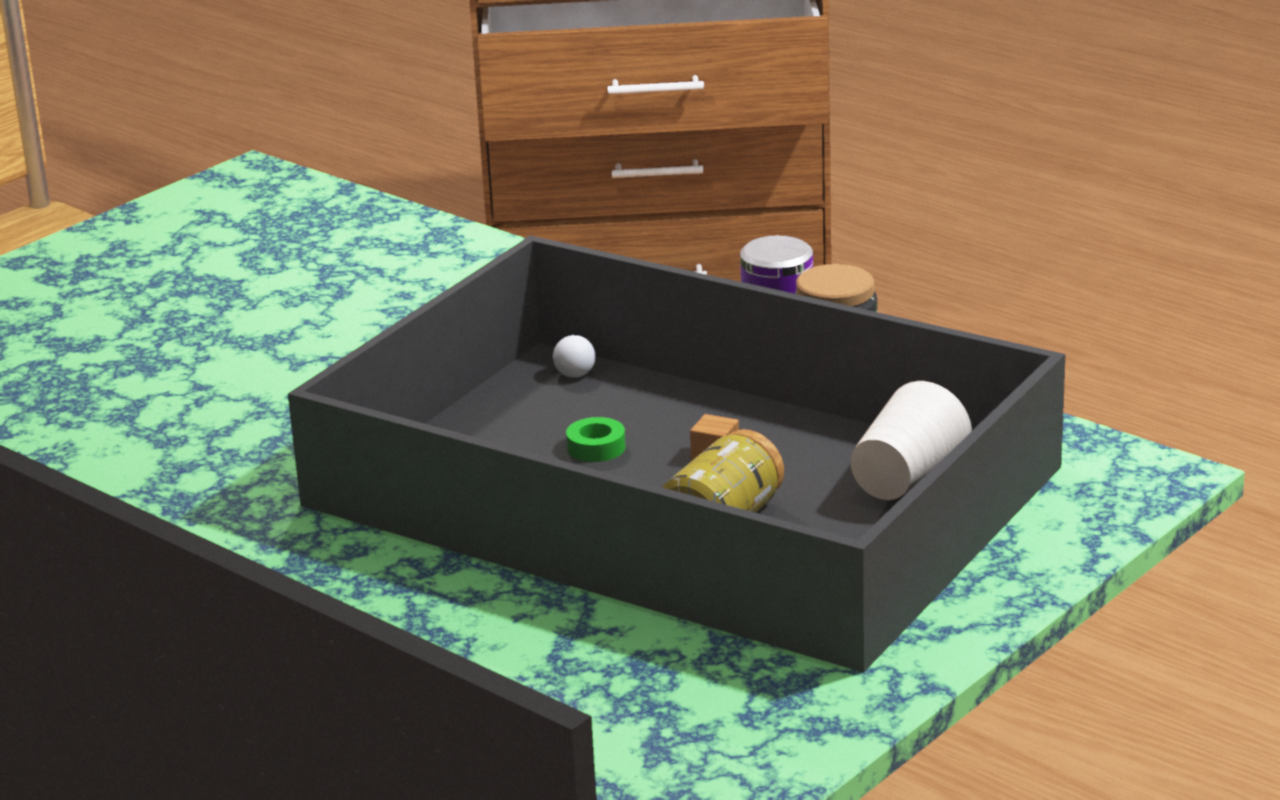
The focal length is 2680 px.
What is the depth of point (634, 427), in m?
2.635
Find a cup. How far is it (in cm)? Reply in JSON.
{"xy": [908, 439], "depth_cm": 244.1}
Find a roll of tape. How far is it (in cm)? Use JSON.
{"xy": [595, 439], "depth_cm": 257.6}
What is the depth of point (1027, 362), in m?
2.492
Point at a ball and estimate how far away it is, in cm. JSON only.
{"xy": [574, 356], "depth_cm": 271.0}
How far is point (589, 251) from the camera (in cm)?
272.8
